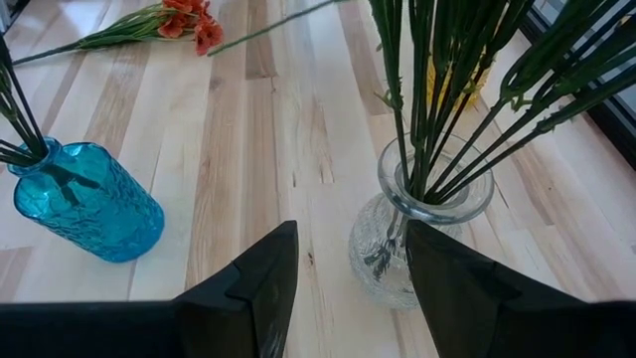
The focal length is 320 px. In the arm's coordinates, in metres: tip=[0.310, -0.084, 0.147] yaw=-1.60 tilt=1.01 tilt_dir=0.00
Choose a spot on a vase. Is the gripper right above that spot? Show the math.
Vase: pixel (78, 194)
Spot straight below the gripper: (346, 337)
Gap right in the image ≈ -0.172 m
Gap up in the image ≈ 0.066 m
Image right, in the arm's axes = (cos(yaw), sin(yaw)) = (cos(-1.60), sin(-1.60)) = (-0.029, -1.000)
Image up, in the arm's axes = (-sin(yaw), cos(yaw)) = (1.000, -0.029)
Move = gap right × image right + gap up × image up = -0.172 × (-0.029, -1.000) + 0.066 × (1.000, -0.029) = (0.071, 0.170) m
New position = tip + move = (0.310, -0.084) + (0.071, 0.170) = (0.381, 0.086) m
Distance to move = √(0.071² + 0.170²) = 0.184 m
Lined up (within 0.02 m)? 0.184 ≥ 0.02, so no
